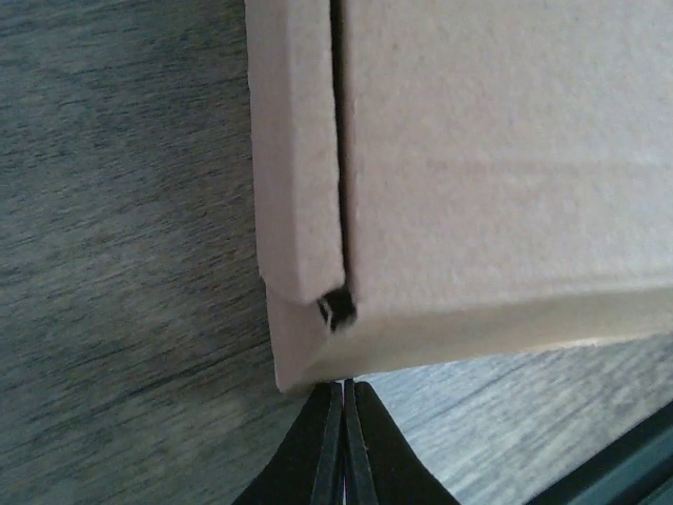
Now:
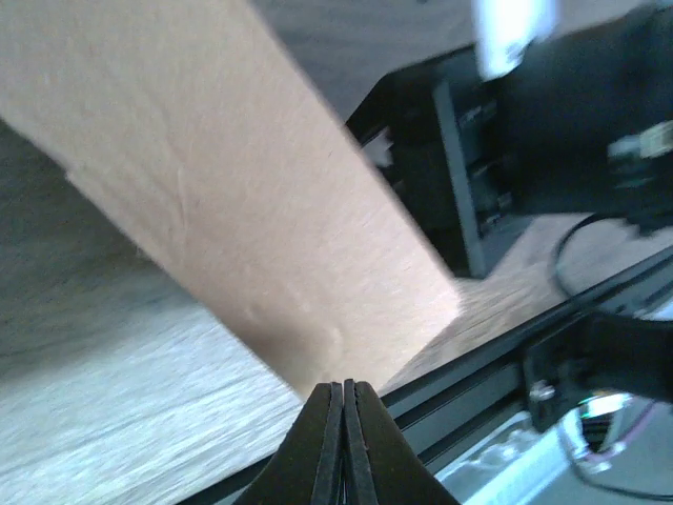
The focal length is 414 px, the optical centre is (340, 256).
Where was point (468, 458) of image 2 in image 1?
out of view
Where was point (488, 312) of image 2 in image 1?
out of view
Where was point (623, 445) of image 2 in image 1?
out of view
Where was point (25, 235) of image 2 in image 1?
[162, 185]
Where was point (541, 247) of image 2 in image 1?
out of view
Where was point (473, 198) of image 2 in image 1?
out of view
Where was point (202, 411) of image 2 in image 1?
[453, 431]
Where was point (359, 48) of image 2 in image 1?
out of view
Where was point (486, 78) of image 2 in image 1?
out of view
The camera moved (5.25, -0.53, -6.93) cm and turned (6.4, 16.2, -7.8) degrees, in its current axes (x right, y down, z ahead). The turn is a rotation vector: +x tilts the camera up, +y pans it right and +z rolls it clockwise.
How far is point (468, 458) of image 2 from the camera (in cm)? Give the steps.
In image 1: out of view, so can't triangulate
Depth ≈ 27.3 cm
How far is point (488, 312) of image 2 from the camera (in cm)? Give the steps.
In image 1: out of view, so can't triangulate
Depth ≈ 29.2 cm
